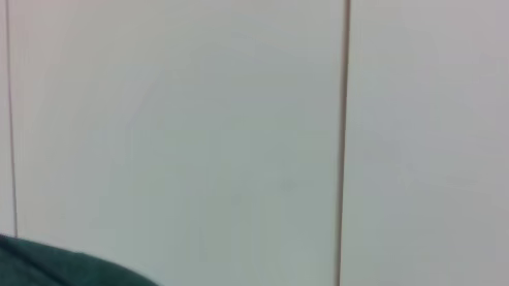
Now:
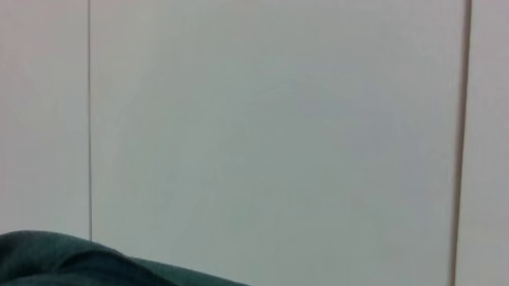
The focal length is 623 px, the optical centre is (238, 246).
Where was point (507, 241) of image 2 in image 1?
[375, 158]
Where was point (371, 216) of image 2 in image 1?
[267, 146]
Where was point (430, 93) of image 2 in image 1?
[313, 34]
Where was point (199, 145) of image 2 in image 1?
[114, 89]
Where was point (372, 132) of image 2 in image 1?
[266, 71]
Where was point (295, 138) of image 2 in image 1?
[201, 79]
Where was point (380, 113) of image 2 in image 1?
[273, 53]
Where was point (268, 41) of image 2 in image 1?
out of view
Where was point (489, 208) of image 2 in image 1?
[362, 131]
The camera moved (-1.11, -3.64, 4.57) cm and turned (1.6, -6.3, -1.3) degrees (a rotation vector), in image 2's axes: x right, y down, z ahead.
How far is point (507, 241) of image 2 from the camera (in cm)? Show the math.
In image 1: (375, 158)
Lens distortion: small
Corrected for the turn = (375, 158) rotated by (-1.6, 6.3, 1.3) degrees = (450, 177)
Shift in y = 177 - 241 = -64 px
Pixels from centre = 177 - 246 = -69 px
Depth = (focal length * move down - pixels from centre * move ahead) / shift = (623 * (-3.64) - (-69) * 4.57) / (-64) = (-2267.72 - (-315.33)) / (-64) = -1952.39 / (-64) = 30.5 cm
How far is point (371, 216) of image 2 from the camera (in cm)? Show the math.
In image 1: (267, 146)
Lens distortion: small
Corrected for the turn = (267, 146) rotated by (-1.6, 6.3, 1.3) degrees = (338, 164)
Shift in y = 164 - 216 = -52 px
Pixels from centre = 164 - 246 = -82 px
Depth = (focal length * move down - pixels from centre * move ahead) / shift = (623 * (-3.64) - (-82) * 4.57) / (-52) = (-2267.72 - (-374.74)) / (-52) = -1892.98 / (-52) = 36.4 cm
